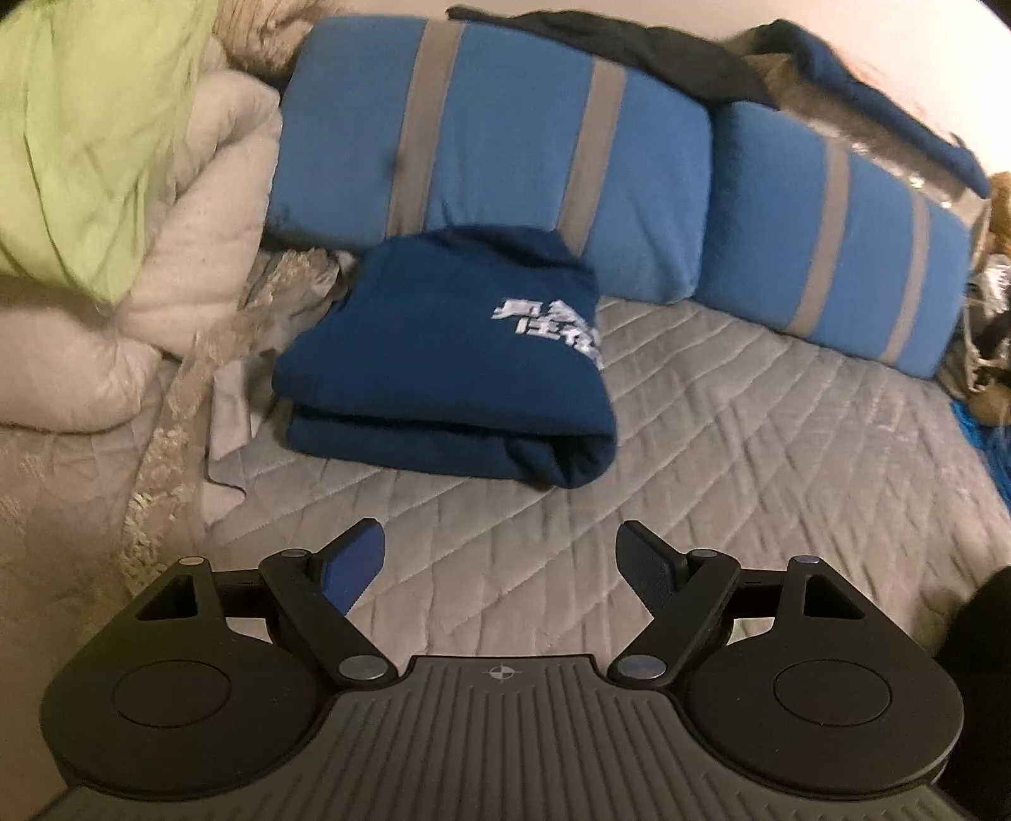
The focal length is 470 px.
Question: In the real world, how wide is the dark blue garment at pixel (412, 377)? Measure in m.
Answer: 0.230 metres

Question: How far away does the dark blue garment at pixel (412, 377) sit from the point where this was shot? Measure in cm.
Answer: 30.8 centimetres

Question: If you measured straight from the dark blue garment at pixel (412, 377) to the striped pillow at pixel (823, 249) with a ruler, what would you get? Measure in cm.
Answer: 62.8 centimetres

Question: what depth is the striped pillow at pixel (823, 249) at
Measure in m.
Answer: 0.540 metres

